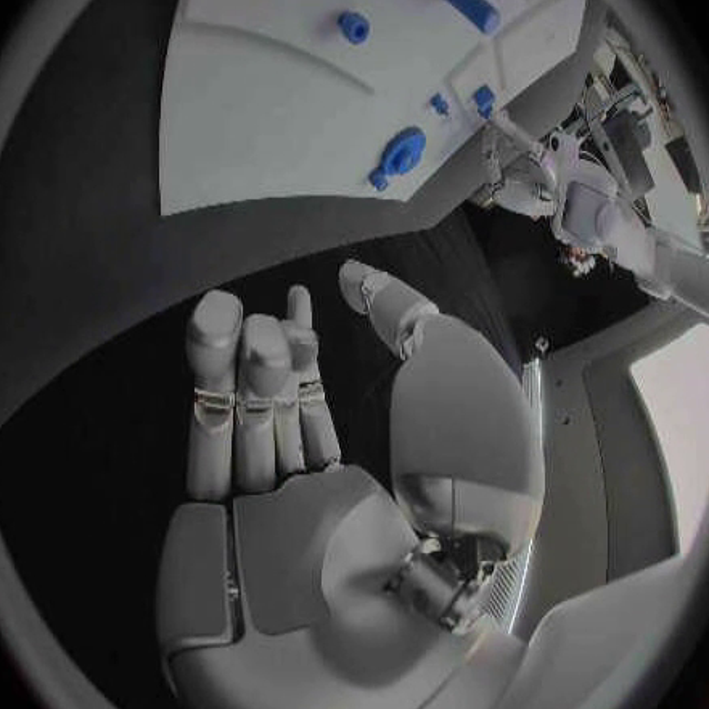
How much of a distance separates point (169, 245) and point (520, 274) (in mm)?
3505

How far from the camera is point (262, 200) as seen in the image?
0.18 meters

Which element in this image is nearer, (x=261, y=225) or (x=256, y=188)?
(x=256, y=188)

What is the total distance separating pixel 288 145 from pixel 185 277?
6.32 inches

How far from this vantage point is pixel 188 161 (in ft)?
0.30

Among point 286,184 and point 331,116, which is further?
point 286,184

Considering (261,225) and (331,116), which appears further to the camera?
(261,225)

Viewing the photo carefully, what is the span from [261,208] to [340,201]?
12.3 cm

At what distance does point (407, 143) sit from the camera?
19.3cm

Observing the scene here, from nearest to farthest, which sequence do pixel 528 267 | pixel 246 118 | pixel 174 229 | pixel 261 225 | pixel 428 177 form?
pixel 246 118, pixel 174 229, pixel 261 225, pixel 428 177, pixel 528 267

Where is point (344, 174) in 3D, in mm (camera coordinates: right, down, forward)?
(-9, -163, 213)

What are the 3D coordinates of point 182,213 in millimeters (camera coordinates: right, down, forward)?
(-136, -89, 124)

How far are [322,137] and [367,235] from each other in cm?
31.2

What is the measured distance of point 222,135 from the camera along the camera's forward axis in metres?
0.09

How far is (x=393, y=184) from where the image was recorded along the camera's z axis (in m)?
0.30

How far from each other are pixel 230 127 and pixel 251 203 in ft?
0.27

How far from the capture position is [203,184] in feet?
0.37

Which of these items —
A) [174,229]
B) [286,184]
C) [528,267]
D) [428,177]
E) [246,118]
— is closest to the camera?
[246,118]

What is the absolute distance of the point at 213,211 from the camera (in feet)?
0.48

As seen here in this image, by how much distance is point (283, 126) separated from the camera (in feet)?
0.38

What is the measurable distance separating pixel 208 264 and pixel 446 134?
0.34m

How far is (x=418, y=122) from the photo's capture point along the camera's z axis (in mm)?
184

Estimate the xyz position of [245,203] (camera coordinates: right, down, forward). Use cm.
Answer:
(-10.1, -11.2, 16.6)
